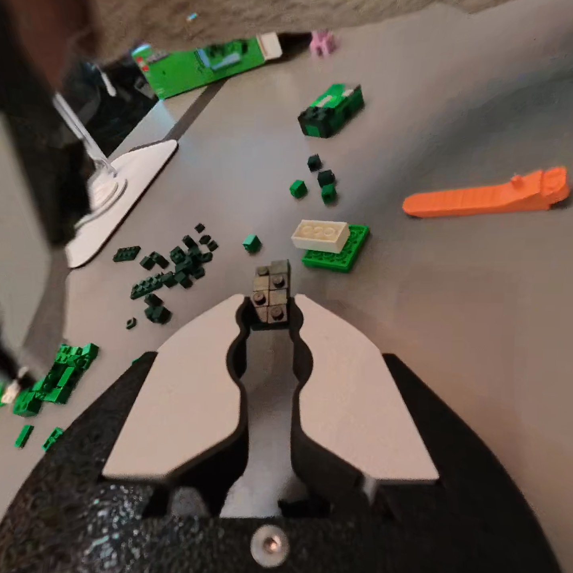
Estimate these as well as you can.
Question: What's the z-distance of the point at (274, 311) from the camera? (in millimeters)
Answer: around 130 millimeters

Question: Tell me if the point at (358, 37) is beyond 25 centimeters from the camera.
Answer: yes

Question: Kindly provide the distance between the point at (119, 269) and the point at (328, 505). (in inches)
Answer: around 11.3 inches

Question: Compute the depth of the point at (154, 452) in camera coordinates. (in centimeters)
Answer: around 6.2 centimeters

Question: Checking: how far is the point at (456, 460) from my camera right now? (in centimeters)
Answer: around 6.5 centimeters

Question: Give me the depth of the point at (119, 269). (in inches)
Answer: around 12.5 inches

